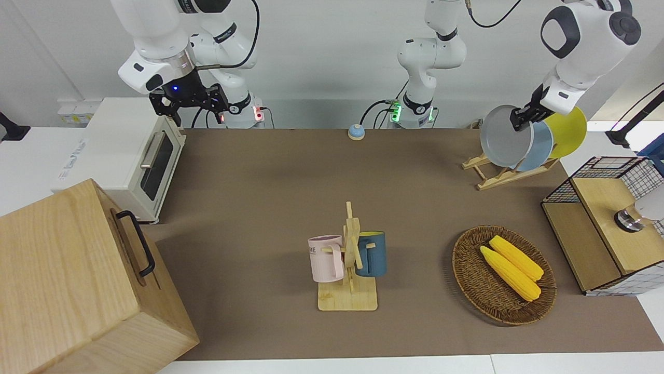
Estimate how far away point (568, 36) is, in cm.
66.7
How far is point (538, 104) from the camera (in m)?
0.80
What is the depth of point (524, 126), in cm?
91.7
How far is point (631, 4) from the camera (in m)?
0.68
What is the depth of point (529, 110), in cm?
82.7
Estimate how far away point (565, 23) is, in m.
0.67
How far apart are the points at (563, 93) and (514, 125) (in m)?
0.20
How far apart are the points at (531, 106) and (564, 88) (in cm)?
10.1
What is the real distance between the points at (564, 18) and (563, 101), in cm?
17.3
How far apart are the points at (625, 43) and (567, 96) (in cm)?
13.7
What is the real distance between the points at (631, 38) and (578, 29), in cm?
9.0
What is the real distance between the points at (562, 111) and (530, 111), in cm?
11.1
